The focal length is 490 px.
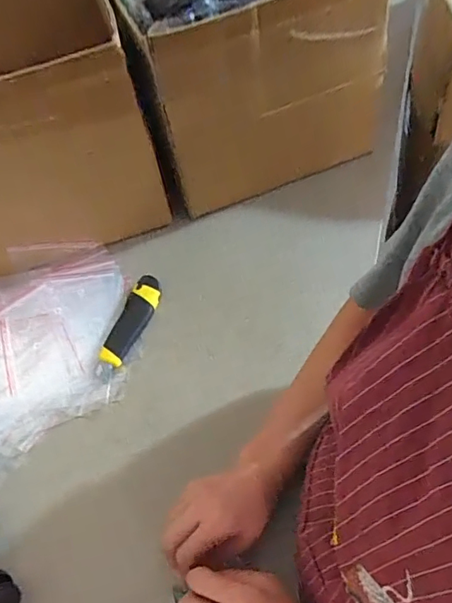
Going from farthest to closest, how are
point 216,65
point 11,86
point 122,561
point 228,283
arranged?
point 228,283, point 216,65, point 11,86, point 122,561

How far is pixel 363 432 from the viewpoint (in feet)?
0.873

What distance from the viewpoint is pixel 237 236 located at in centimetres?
75.5

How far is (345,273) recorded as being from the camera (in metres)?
0.661

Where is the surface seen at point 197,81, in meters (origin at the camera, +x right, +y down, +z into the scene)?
(-0.030, -0.244, 0.621)

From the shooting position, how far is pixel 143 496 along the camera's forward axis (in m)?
0.503

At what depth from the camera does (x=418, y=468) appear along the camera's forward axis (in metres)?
0.234

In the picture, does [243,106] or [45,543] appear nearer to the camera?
[45,543]

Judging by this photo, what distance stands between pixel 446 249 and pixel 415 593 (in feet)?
0.602

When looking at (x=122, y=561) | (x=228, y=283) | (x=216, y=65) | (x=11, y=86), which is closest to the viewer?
(x=122, y=561)

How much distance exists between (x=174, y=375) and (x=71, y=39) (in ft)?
1.685

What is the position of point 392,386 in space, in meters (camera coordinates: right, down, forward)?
(0.091, 0.047, 0.257)

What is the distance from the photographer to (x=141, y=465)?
53.0cm

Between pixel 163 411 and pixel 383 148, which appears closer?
pixel 163 411

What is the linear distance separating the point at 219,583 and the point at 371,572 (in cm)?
17.0

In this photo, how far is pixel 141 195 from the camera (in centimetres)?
71.5

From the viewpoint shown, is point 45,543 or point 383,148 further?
point 383,148

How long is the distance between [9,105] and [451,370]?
1.738ft

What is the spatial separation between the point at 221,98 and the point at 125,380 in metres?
0.363

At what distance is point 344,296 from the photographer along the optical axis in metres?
0.640

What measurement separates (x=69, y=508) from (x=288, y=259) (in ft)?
1.423

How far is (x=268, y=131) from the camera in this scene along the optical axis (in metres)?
0.708

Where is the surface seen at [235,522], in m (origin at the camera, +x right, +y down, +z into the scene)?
(0.009, 0.208, 0.427)
